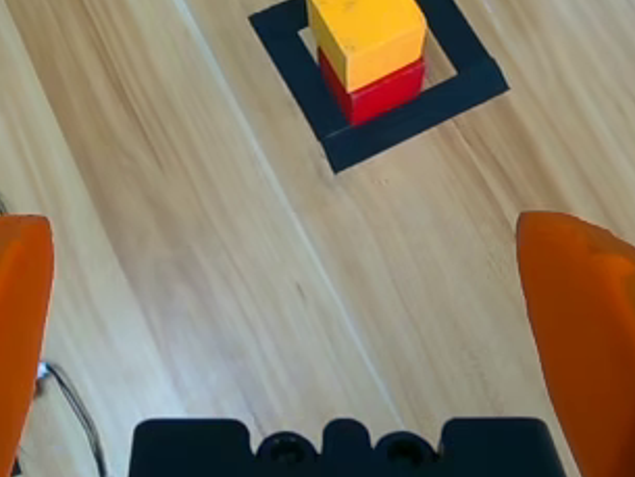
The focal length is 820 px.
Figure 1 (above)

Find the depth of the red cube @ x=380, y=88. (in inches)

15.7 inches

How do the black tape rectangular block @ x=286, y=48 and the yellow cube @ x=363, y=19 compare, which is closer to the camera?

The yellow cube

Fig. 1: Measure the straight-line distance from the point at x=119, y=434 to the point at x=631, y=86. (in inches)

12.3 inches

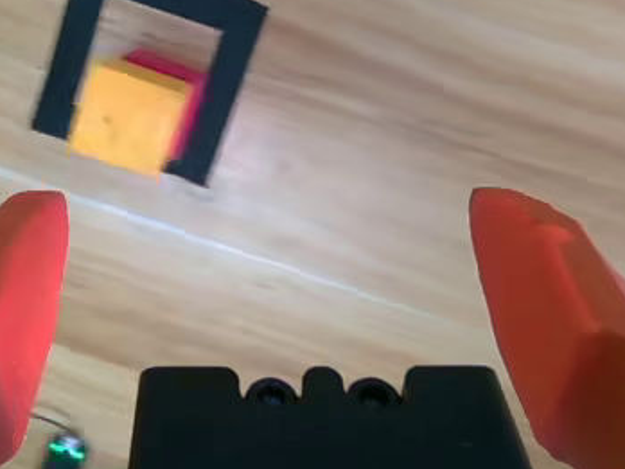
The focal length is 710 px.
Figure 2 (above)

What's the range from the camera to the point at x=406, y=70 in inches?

14.5 inches

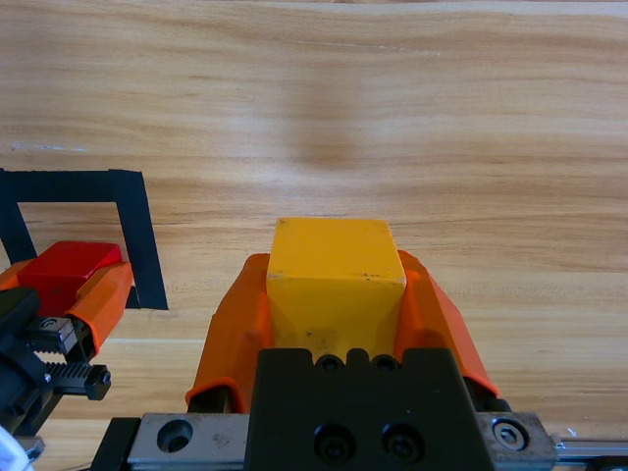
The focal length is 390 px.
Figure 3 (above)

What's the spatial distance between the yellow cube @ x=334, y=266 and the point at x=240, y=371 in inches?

1.7 inches

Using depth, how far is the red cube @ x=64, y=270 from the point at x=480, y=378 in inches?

8.7 inches

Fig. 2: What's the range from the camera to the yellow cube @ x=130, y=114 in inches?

11.4 inches

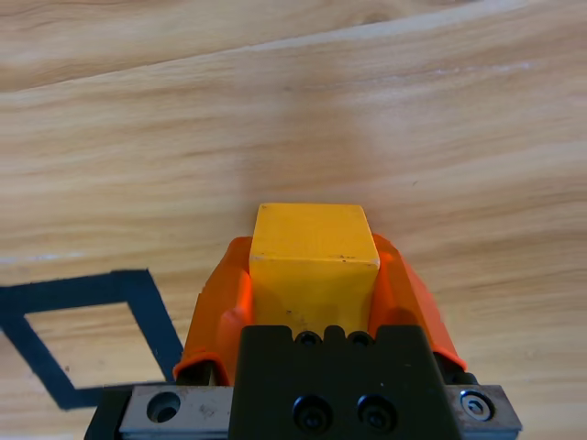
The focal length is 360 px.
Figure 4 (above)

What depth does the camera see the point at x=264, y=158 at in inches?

5.7 inches

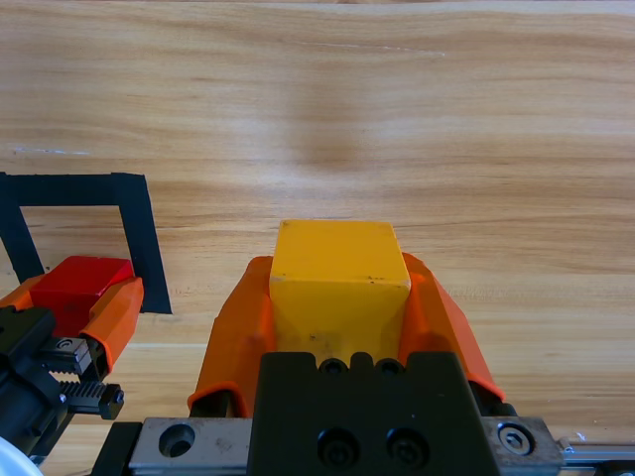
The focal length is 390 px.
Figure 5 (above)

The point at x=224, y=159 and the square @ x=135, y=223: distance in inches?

2.9 inches

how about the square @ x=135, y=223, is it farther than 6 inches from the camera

Yes

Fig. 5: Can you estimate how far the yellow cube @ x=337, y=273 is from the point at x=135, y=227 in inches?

7.0 inches

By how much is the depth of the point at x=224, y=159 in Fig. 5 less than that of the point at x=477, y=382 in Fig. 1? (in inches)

6.9 inches

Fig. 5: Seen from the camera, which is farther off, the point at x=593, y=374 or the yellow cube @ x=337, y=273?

The point at x=593, y=374

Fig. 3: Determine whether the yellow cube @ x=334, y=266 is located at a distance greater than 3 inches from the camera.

Yes

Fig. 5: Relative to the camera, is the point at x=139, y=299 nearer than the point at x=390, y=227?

No

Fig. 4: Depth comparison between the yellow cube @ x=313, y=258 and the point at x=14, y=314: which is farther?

The point at x=14, y=314

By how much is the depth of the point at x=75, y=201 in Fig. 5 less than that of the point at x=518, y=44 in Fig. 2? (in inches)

5.2 inches

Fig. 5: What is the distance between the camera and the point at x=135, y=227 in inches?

9.6 inches

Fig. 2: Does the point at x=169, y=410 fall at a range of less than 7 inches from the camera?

Yes

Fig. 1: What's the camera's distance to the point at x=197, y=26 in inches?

17.4 inches

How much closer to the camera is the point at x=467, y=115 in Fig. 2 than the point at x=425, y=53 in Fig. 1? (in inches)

2.3 inches

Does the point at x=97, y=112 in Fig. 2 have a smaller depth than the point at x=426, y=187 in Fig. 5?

No

